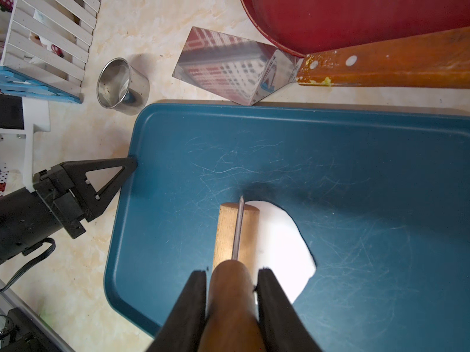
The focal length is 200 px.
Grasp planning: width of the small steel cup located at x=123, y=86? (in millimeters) 76 mm
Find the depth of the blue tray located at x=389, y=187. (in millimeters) 161 mm
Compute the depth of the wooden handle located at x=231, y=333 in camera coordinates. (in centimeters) 6.1 cm
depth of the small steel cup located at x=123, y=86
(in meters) 0.283 m
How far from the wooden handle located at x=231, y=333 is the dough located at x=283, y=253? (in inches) 5.4 in
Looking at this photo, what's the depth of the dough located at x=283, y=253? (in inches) 7.3 in
